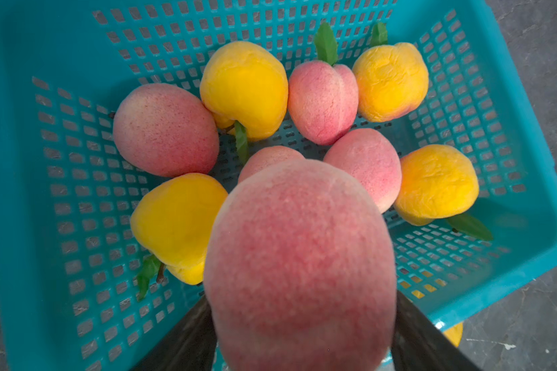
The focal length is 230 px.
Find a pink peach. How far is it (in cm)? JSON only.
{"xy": [300, 264], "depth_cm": 6.8}
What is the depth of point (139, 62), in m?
0.179
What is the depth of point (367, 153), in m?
0.187
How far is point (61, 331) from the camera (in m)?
0.110
